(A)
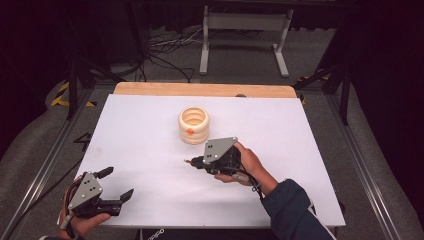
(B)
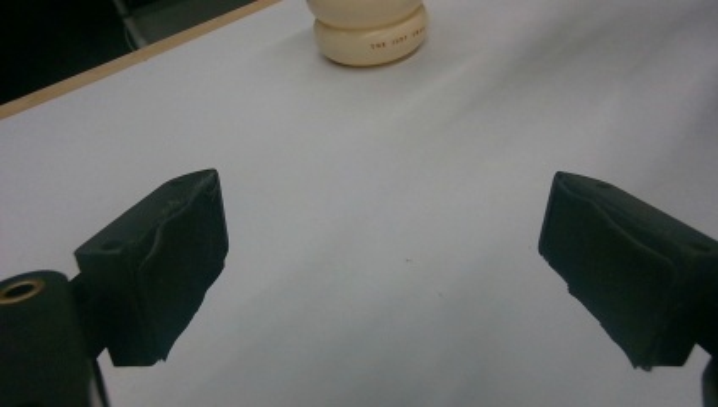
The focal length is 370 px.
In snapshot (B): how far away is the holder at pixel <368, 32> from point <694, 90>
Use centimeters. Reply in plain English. My estimate is 23.2 centimetres.
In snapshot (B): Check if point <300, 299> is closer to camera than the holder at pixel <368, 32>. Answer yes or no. Yes
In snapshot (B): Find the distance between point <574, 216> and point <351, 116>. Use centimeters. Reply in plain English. Around 21.2 centimetres.
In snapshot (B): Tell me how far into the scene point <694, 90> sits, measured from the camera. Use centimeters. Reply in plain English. Depth: 24.5 centimetres.
